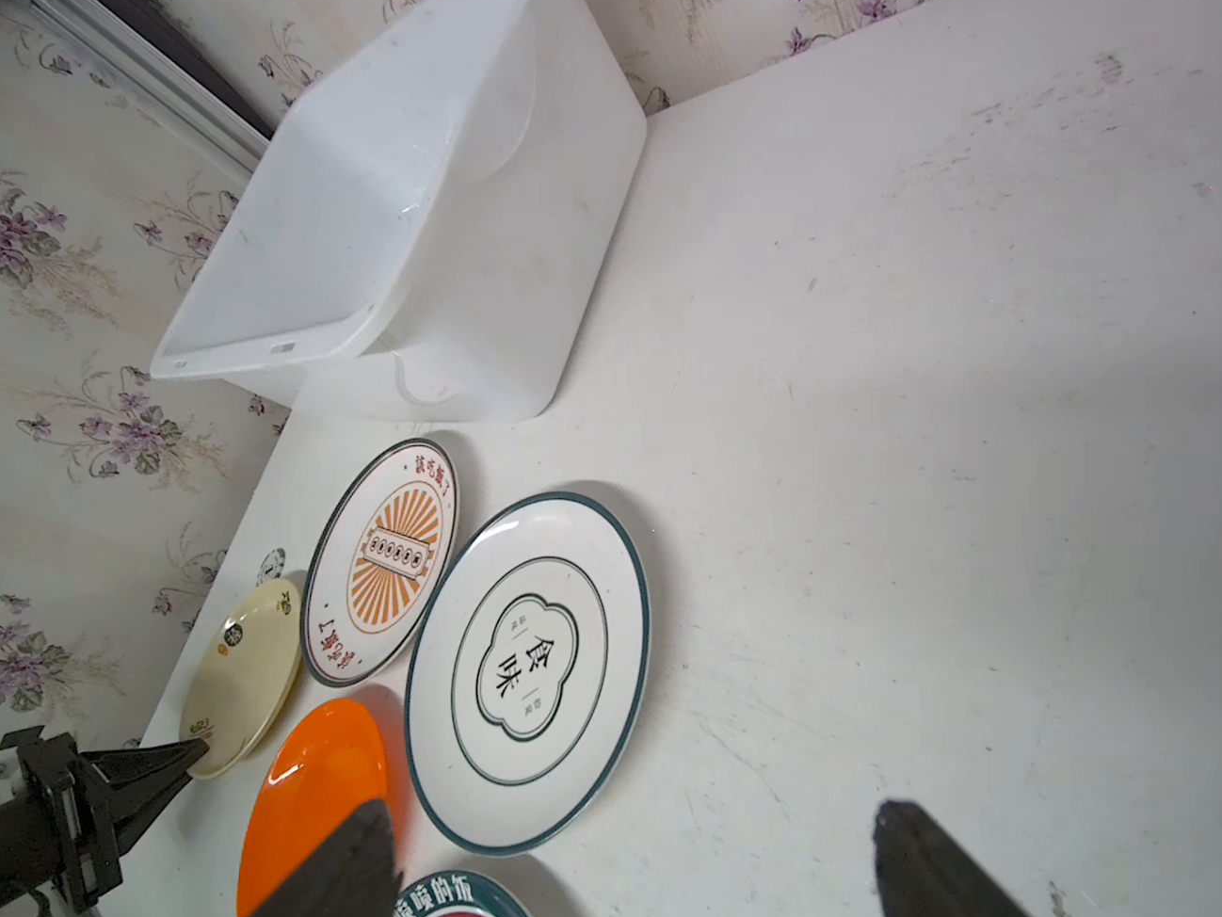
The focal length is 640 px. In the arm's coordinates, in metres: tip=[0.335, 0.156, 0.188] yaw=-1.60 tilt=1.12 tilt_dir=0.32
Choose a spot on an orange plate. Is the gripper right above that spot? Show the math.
Orange plate: at (330, 772)
Where the gripper would land: (923, 856)
Offset right in the picture ≈ -0.365 m
Offset up in the picture ≈ 0.053 m
Picture right, in the arm's axes = (cos(yaw), sin(yaw)) = (cos(-1.60), sin(-1.60)) = (-0.029, -1.000)
Picture up, in the arm's axes = (-sin(yaw), cos(yaw)) = (1.000, -0.029)
Move = offset right × picture right + offset up × picture up = -0.365 × (-0.029, -1.000) + 0.053 × (1.000, -0.029) = (0.064, 0.363) m
New position = tip + move = (0.335, 0.156) + (0.064, 0.363) = (0.399, 0.519) m
Length of the move = √(0.064² + 0.363²) = 0.369 m
Lined up (within 0.02 m)? 0.369 ≥ 0.02, so no
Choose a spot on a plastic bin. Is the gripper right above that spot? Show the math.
Plastic bin: at (393, 281)
Where the gripper would land: (923, 856)
Offset right in the picture ≈ -0.162 m
Offset up in the picture ≈ 0.235 m
Picture right, in the arm's axes = (cos(yaw), sin(yaw)) = (cos(-1.60), sin(-1.60)) = (-0.029, -1.000)
Picture up, in the arm's axes = (-sin(yaw), cos(yaw)) = (1.000, -0.029)
Move = offset right × picture right + offset up × picture up = -0.162 × (-0.029, -1.000) + 0.235 × (1.000, -0.029) = (0.240, 0.155) m
New position = tip + move = (0.335, 0.156) + (0.240, 0.155) = (0.575, 0.311) m
Length of the move = √(0.240² + 0.155²) = 0.286 m
Lined up (within 0.02 m)? 0.286 ≥ 0.02, so no
